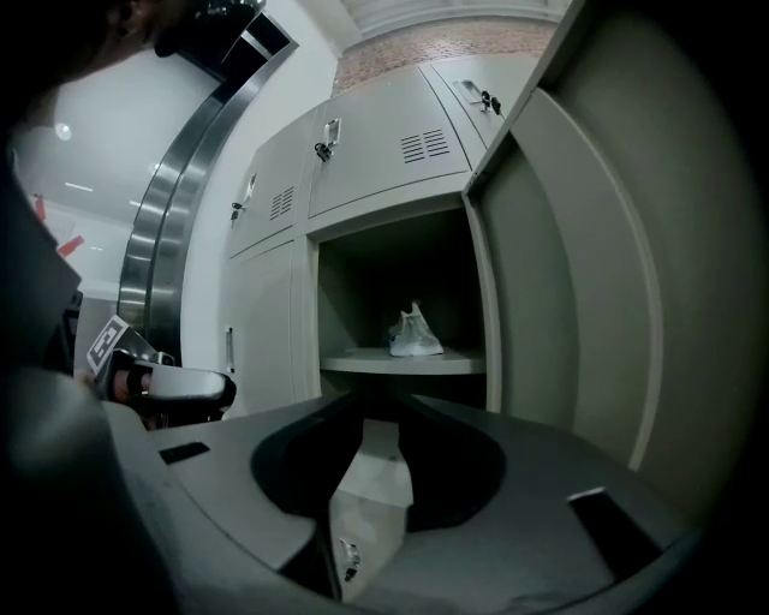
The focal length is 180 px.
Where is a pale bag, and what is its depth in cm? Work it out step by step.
Position in the image: (415, 333)
Edge pixels: (389, 349), (428, 326)
Size in the image = √((428 − 389)² + (349 − 326)²) = 45 px
Actual size ≈ 8.0 cm
Distance = focal length × actual size ÷ size in the image = 180 × 8.0 ÷ 45 = 32.0 cm
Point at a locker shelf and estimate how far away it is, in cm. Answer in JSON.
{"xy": [374, 360], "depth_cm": 27.6}
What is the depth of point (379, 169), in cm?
24.1
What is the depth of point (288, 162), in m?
0.338
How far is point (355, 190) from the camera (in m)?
0.254
